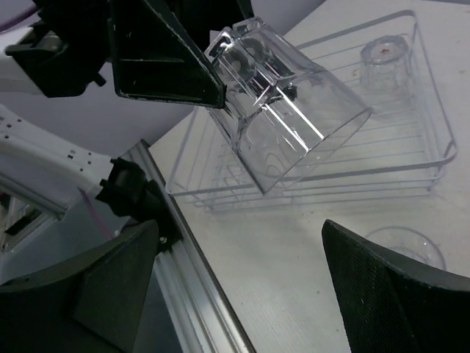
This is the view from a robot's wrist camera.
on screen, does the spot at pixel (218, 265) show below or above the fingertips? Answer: below
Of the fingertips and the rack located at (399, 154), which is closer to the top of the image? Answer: the rack located at (399, 154)
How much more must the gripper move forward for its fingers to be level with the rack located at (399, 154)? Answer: 9.3 inches
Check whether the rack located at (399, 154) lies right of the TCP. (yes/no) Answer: yes
